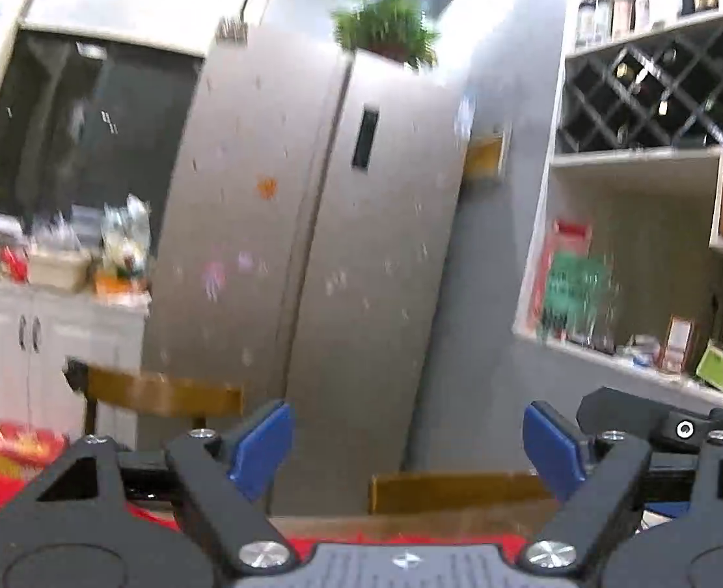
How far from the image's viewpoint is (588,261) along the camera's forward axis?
4.069 ft

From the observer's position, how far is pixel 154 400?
1061 mm

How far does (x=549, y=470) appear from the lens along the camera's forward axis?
113 millimetres

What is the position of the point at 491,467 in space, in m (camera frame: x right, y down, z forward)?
(0.385, 0.527, 1.378)

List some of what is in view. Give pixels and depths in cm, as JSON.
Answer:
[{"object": "plant", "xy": [387, 27], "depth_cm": 155.4}, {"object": "silver fridge", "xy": [332, 245], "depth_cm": 150.9}]

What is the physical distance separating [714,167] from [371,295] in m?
1.085

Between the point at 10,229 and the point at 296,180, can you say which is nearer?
the point at 296,180

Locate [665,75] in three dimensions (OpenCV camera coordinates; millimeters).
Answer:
(752, -559, 964)

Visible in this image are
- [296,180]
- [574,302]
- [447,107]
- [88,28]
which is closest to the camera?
[574,302]

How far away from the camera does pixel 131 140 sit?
1.961m

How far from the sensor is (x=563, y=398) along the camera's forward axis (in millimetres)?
1178

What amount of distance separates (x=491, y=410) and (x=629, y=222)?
0.700 metres

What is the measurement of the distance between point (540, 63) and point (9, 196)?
230.5 centimetres

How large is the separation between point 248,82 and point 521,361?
115.4 cm

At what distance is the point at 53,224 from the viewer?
5.930ft

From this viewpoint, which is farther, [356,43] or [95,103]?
[95,103]

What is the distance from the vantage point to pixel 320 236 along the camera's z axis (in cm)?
149.1

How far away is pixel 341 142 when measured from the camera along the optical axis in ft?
4.819
